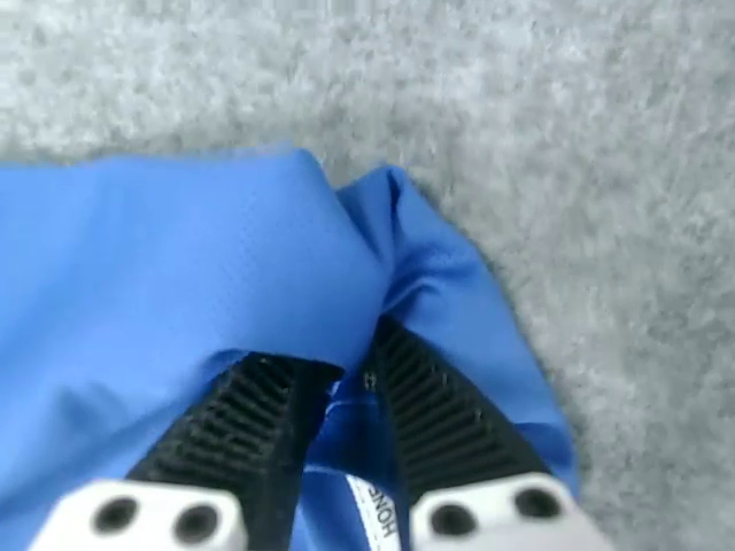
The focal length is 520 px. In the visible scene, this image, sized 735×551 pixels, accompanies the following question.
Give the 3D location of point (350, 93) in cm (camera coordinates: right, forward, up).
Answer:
(-0.2, 11.9, 4.0)

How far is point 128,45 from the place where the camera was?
4.66 inches

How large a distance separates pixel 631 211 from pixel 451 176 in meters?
0.043

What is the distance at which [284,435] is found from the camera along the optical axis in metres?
0.096

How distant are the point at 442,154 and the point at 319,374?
59 millimetres

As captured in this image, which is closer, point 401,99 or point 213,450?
point 213,450

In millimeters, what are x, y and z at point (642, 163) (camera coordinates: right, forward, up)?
(65, 121, 24)

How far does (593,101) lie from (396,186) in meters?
0.048

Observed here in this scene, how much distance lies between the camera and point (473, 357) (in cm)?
12.3

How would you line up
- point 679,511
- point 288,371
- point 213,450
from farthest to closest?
point 679,511 → point 288,371 → point 213,450

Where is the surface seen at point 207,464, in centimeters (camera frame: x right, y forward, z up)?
(-2.5, 8.6, -3.2)

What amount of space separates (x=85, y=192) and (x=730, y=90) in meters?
0.148

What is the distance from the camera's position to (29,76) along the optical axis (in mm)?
121

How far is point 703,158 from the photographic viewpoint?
0.395 feet

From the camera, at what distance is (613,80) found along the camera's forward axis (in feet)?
0.380

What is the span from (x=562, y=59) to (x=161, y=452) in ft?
0.369

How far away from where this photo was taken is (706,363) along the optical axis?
0.134 meters

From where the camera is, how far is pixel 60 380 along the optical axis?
0.416 feet

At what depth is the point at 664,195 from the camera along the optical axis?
12.3cm

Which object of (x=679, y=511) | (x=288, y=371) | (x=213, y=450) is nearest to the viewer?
(x=213, y=450)

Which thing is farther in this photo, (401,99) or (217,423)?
(401,99)

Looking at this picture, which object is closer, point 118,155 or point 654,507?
point 118,155

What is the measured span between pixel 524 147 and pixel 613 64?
2.5cm
